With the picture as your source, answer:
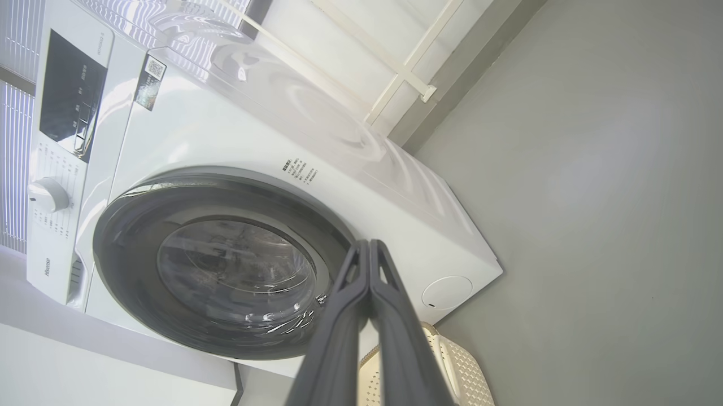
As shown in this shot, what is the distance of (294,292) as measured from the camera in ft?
1.994

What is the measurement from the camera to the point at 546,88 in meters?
0.768

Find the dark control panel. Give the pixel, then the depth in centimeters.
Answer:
(70, 96), 34.7 centimeters

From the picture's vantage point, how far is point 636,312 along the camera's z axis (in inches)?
15.14

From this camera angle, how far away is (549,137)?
26.76 inches

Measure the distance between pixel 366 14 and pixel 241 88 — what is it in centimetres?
98.5

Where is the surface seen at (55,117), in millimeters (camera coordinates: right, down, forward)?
(-428, -152, 362)

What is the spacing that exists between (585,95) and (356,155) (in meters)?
0.589

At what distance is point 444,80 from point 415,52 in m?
0.174

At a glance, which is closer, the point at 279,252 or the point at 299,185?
the point at 299,185

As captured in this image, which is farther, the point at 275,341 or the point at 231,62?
the point at 275,341

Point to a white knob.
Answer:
(47, 195)

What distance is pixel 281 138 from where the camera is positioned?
39.5 centimetres

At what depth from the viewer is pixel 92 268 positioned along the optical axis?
51.1 cm

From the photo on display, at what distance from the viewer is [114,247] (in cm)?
44.3

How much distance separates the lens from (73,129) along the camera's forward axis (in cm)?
37.0

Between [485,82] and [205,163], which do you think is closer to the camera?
[205,163]

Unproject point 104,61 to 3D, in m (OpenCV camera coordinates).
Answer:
(-0.318, -0.205, 0.325)

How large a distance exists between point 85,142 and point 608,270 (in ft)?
2.716
